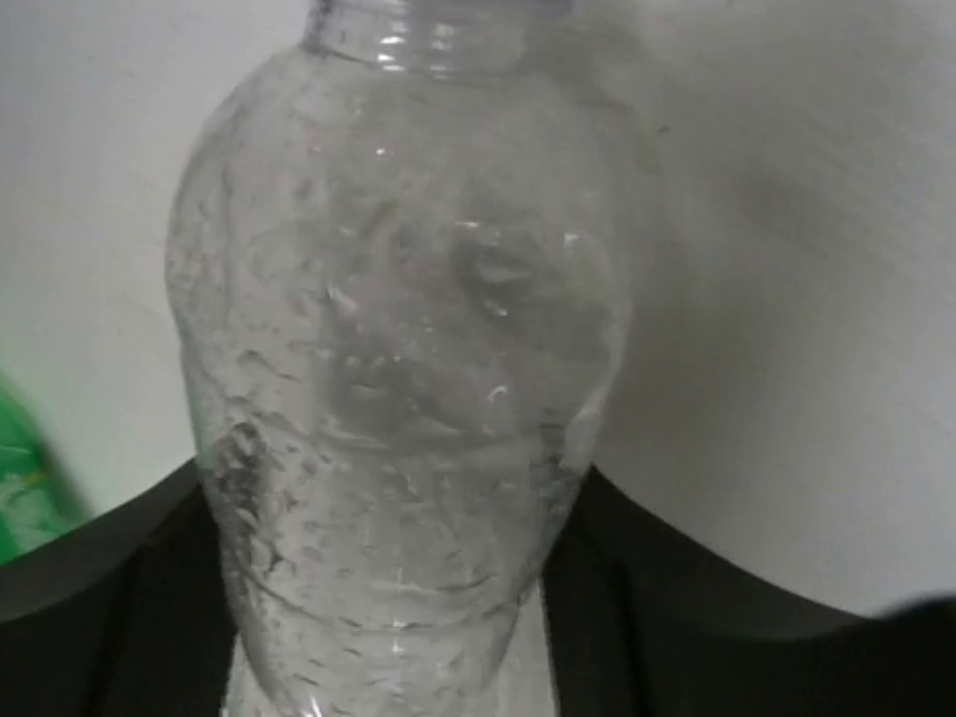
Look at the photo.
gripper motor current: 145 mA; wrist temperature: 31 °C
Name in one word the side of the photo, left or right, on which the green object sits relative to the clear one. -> Left
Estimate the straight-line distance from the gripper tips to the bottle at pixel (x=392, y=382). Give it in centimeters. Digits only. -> 5.8
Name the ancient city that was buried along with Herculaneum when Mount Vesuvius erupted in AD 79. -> Pompeii was buried along with Herculaneum by that eruption.
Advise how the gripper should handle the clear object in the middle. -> Grip it gently but firmly, since thin clear plastic can dent or slip when squeezed.
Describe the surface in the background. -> It is a plain, whitish-grey surface with some shadows on it.
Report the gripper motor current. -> The gripper motor current is 145 mA.
